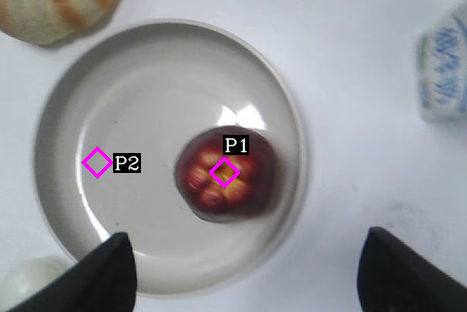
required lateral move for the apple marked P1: Left.
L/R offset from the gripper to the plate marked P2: 12 cm to the left.
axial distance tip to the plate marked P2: 20 cm.
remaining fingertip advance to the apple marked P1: 14 cm.
